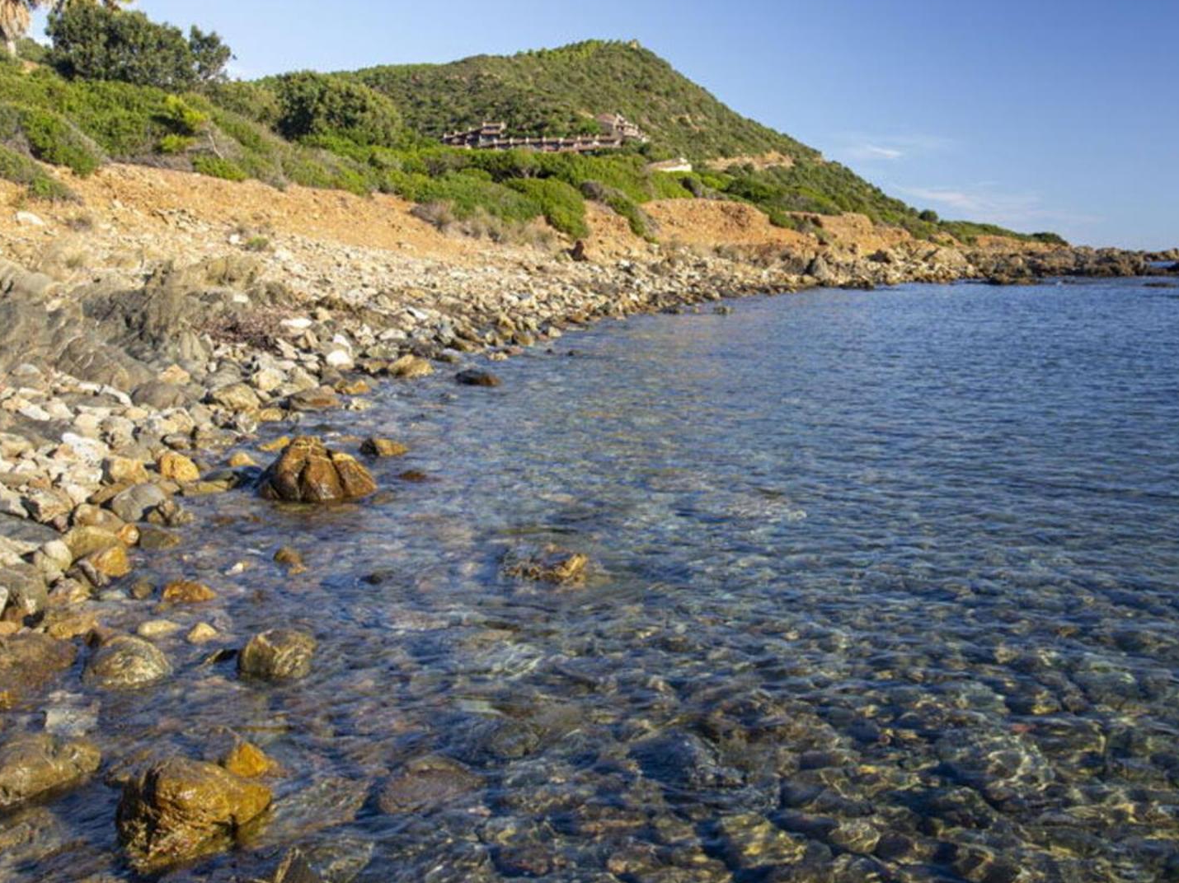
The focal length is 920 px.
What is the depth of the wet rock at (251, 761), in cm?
595.7
